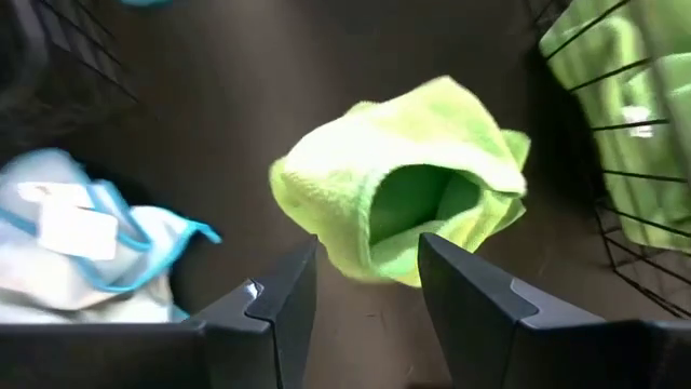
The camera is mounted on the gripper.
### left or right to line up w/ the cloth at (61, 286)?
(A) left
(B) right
(A)

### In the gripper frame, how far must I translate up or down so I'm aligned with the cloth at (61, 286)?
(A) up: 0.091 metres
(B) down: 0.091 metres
(B)

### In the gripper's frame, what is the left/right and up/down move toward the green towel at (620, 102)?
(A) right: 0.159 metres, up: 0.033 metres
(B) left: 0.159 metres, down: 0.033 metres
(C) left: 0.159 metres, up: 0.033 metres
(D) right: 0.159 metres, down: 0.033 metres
(A)

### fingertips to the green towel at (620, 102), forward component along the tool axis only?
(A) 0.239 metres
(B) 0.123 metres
(B)

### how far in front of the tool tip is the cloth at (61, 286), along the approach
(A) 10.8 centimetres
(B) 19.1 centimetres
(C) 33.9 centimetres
(A)

